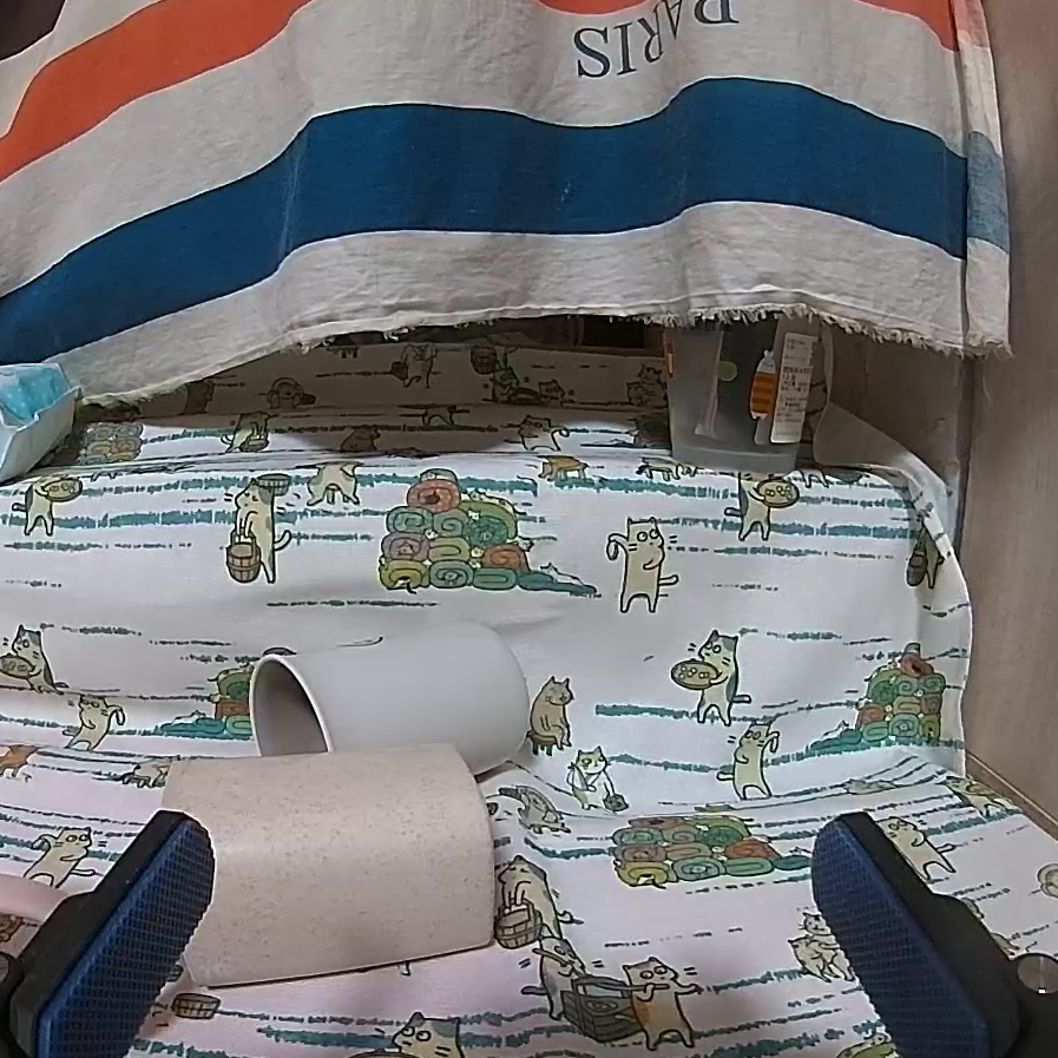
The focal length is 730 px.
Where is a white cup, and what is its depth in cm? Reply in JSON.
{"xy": [439, 682], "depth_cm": 31.4}
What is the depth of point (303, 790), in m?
0.219
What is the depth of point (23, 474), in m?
0.366
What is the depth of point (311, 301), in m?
0.304
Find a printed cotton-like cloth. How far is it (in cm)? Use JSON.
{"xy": [209, 90], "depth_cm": 30.6}
